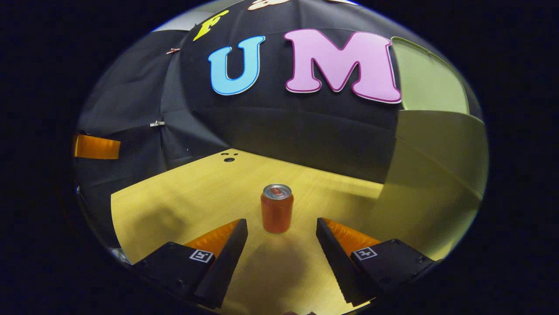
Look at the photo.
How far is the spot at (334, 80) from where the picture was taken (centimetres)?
33.2
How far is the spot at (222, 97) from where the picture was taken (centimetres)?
54.7
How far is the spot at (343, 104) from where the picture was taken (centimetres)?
36.7
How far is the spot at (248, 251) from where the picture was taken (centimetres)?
21.7
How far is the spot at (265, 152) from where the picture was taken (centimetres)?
67.5
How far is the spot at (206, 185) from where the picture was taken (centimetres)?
42.8
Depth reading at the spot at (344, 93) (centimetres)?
34.2
